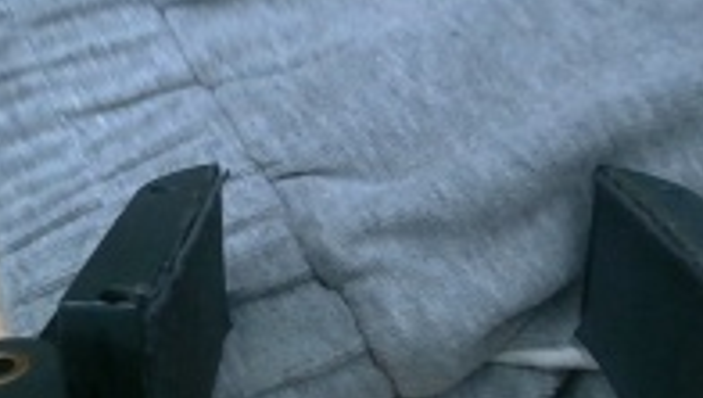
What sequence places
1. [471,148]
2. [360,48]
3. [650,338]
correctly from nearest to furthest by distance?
[650,338] < [471,148] < [360,48]

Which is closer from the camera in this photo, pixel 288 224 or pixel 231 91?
pixel 288 224

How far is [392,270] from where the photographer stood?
0.320 ft

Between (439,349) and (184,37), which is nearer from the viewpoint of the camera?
(439,349)

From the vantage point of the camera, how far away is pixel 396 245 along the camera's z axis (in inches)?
3.88

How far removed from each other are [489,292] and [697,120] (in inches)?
1.36

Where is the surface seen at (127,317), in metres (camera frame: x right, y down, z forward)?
(-0.020, 0.010, 0.069)

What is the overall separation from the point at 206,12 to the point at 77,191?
4.3 centimetres

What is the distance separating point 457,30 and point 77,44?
0.066 metres

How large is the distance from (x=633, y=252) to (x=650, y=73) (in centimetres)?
2.8

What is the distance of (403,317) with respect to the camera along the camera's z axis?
0.095 metres

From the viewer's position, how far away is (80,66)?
13.2 centimetres

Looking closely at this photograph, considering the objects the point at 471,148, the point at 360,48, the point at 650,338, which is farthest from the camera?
the point at 360,48

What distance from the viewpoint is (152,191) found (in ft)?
0.308

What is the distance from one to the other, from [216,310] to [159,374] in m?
0.023

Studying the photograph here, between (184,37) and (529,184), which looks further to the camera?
(184,37)

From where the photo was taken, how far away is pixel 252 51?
13.0 cm

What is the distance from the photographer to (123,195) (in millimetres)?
115

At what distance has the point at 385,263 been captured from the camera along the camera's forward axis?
98 mm

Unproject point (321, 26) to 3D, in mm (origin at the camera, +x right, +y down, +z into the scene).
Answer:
(-5, -30, 134)

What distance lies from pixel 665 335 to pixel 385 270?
0.033 meters

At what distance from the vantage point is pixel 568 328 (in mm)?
103

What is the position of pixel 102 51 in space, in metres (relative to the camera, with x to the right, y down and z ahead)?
(-0.043, -0.026, 0.134)
